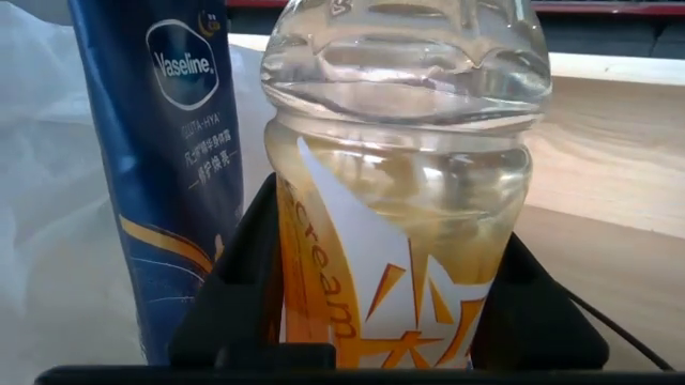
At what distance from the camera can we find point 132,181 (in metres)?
0.118

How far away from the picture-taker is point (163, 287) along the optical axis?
13.7cm

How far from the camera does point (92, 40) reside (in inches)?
3.85

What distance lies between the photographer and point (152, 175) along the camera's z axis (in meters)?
0.121

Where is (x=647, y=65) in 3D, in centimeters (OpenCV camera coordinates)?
(23.8, -9.9, 26.9)

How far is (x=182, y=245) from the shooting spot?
0.447ft

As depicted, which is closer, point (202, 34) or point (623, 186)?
point (202, 34)

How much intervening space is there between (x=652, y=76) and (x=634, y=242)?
220 mm

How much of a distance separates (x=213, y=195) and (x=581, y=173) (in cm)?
42.1

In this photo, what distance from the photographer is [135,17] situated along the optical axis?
105 millimetres

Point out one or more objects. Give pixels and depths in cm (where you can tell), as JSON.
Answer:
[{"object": "tube", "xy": [161, 160], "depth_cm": 12.3}, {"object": "bottle", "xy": [396, 202]}]

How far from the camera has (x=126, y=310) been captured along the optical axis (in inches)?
8.14

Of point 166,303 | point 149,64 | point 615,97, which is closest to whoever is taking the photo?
point 149,64

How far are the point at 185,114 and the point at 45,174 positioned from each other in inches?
3.44

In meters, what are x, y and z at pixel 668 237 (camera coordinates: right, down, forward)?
(0.366, 0.051, 0.386)

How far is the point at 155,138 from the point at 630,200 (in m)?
0.477

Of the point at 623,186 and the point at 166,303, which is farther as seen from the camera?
the point at 623,186

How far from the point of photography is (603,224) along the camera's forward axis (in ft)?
1.346
